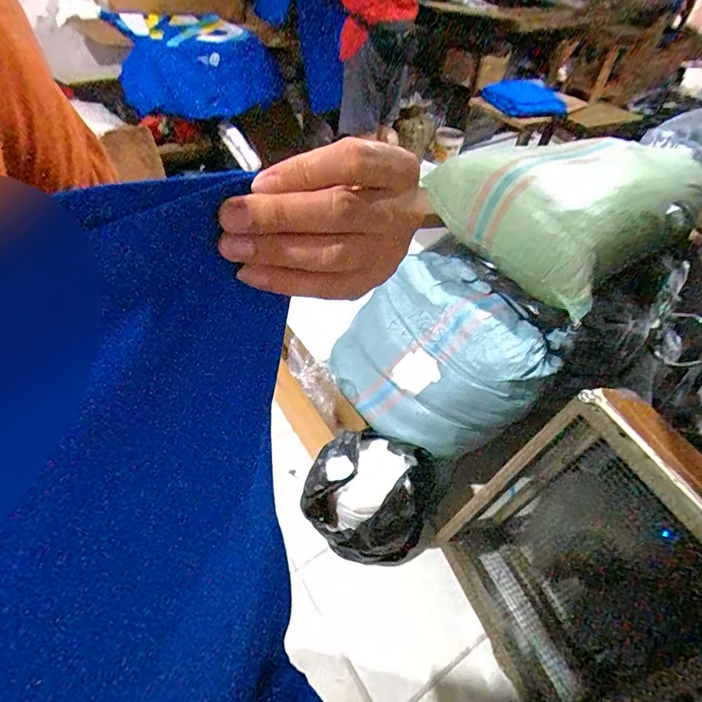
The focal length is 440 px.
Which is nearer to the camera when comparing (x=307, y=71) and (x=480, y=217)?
(x=480, y=217)

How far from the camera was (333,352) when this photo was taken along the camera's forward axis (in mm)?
1468

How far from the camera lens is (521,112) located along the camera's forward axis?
204.2 cm

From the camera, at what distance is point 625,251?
1070 mm

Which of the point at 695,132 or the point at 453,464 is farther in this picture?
the point at 695,132

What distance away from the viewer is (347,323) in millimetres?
1433

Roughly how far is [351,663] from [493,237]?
1160 mm

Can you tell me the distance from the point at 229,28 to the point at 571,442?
7.270 ft

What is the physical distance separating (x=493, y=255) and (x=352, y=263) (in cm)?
111.7

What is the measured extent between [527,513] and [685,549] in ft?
1.107

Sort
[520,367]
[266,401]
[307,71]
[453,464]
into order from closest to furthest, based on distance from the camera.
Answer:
[266,401]
[520,367]
[453,464]
[307,71]

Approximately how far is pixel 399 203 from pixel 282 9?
8.247ft

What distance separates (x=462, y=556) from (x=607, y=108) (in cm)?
240.5

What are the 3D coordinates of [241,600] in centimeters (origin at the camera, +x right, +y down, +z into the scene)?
(-9.9, 22.7, 40.5)

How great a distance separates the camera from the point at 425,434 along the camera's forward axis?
1.233 m

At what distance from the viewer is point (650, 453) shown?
2.695 feet

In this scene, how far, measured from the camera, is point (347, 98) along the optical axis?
7.180ft

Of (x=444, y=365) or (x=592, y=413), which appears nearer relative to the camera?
(x=592, y=413)

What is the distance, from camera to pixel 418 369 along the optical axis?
1.167 metres

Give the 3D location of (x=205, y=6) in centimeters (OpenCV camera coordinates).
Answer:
(-72.4, -171.4, 219.7)

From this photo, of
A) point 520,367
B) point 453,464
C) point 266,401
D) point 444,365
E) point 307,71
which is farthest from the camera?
point 307,71

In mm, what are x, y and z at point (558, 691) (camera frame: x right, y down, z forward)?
(470, 771, 1012)

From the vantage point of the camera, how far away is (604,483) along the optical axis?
3.551 ft
